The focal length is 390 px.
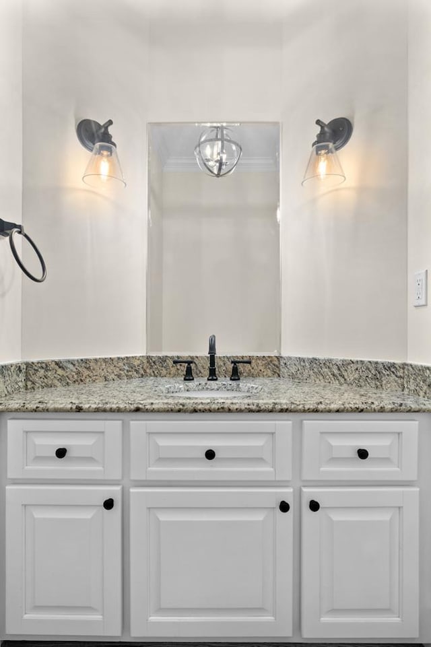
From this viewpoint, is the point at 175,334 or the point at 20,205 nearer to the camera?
the point at 20,205

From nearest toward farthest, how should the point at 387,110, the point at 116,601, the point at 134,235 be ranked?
1. the point at 116,601
2. the point at 387,110
3. the point at 134,235

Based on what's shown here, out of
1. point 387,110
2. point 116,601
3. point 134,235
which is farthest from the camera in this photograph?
point 134,235

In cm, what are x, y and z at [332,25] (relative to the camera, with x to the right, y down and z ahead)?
(53, -135, 174)

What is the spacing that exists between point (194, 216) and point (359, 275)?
0.85 m

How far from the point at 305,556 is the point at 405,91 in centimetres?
173

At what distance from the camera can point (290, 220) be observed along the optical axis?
1.89 metres

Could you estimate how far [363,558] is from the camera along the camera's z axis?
121cm

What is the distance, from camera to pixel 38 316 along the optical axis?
1.64m

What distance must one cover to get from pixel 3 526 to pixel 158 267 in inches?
48.3

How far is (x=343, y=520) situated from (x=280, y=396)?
1.40 feet

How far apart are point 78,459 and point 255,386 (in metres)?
0.74

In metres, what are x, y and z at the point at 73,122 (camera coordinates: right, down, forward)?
(-0.64, -0.90, 1.73)

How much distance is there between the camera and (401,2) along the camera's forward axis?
1.52m

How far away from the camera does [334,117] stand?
1736 mm

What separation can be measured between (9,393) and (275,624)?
122 cm

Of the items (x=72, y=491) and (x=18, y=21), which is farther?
(x=18, y=21)

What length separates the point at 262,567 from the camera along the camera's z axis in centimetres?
122

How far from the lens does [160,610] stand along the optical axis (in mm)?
1226

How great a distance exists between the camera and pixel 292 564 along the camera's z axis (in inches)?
48.3

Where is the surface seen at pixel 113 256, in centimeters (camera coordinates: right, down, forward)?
(-49, -32, 183)

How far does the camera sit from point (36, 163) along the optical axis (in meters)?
1.63
